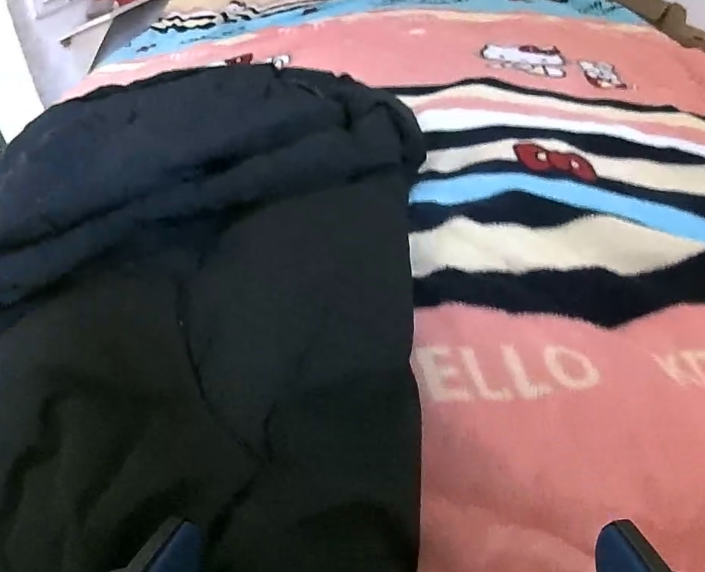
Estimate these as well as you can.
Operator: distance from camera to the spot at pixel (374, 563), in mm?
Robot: 119 mm
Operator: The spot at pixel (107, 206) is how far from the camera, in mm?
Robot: 255 mm
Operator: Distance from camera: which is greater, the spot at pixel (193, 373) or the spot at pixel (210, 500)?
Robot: the spot at pixel (193, 373)
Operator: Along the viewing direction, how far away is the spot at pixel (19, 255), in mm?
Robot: 258 mm
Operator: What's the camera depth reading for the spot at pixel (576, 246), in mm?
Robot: 262 mm
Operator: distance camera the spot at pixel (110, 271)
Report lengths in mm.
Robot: 255 mm
